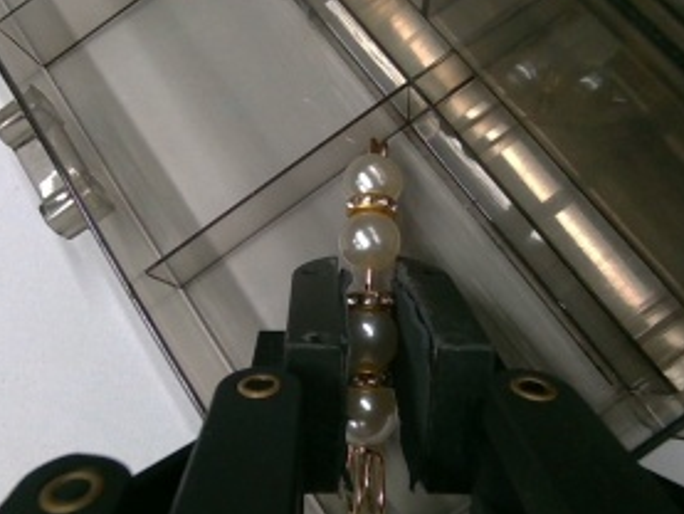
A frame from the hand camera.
Give the pixel coordinates of the pearl clip.
(369, 287)
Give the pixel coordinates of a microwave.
The camera can't see the microwave from here.
